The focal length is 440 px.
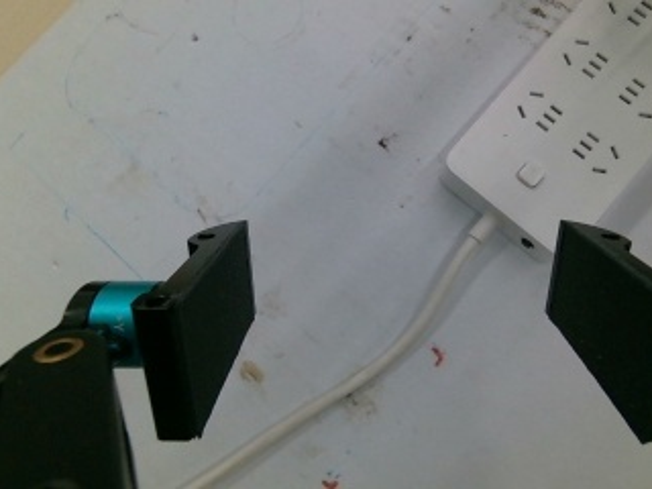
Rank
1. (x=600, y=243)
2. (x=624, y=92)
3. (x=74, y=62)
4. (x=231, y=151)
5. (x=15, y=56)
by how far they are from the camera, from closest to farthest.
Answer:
(x=600, y=243), (x=624, y=92), (x=231, y=151), (x=74, y=62), (x=15, y=56)

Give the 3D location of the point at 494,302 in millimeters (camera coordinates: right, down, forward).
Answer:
(101, 35, 257)

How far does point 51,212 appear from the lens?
0.313m

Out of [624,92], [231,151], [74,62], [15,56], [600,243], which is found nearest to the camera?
[600,243]

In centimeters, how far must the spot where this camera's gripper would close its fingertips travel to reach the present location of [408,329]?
15.7

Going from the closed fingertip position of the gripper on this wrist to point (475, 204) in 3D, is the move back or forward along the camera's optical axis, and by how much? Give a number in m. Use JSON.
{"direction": "forward", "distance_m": 0.144}

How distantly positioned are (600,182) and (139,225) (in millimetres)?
282

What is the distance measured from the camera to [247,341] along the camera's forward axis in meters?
0.278

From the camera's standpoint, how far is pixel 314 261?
10.96 inches

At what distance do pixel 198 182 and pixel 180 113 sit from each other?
52 mm

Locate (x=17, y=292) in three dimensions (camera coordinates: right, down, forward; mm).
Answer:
(-203, 32, 308)

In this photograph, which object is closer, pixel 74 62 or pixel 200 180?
pixel 200 180

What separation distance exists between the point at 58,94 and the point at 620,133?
0.367 metres

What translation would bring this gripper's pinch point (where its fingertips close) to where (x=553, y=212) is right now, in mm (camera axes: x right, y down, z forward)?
(105, -25, 119)

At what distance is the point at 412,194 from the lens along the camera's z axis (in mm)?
275

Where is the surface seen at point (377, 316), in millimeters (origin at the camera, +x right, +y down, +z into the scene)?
(32, 44, 267)

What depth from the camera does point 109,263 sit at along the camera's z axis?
0.987 feet

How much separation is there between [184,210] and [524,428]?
0.814ft

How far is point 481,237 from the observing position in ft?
0.815

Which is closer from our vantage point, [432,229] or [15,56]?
[432,229]

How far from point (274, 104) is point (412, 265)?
141mm

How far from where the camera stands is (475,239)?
25.0 centimetres

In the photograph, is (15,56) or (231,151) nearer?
(231,151)

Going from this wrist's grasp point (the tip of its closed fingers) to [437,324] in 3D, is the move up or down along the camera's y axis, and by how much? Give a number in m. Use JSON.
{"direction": "down", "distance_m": 0.041}

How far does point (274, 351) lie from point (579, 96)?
23.3cm

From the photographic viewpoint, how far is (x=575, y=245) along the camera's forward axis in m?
0.107

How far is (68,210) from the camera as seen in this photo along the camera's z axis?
31.1 cm
